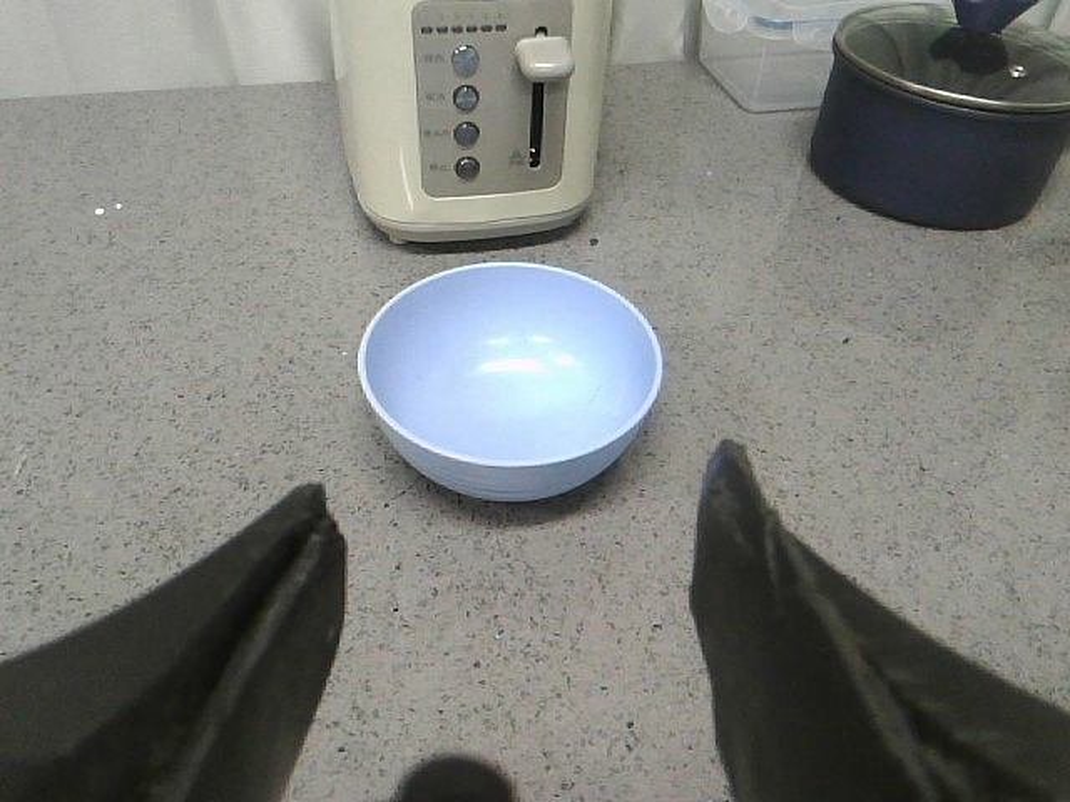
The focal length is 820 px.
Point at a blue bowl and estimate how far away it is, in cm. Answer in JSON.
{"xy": [510, 375], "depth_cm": 41.3}
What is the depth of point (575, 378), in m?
0.41
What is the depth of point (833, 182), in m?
0.58
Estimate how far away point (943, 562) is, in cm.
35.2
